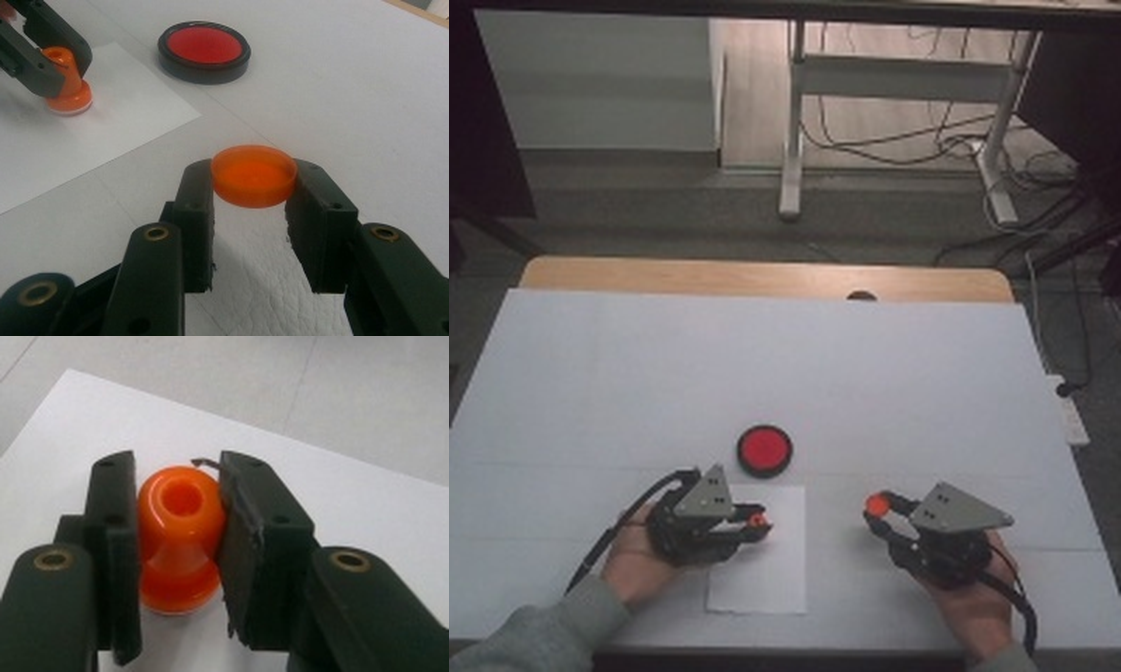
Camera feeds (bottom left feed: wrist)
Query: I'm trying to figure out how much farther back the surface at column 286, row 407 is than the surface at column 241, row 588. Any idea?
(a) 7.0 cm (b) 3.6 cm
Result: a
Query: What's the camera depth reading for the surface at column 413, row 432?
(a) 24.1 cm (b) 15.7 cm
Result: b
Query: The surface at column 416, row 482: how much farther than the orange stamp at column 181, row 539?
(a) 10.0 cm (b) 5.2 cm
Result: b
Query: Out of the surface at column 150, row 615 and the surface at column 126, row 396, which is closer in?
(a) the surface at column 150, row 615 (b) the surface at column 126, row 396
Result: a
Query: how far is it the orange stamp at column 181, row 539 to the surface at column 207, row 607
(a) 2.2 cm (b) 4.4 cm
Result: a
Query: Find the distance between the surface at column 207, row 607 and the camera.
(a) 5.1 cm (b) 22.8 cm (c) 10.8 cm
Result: c
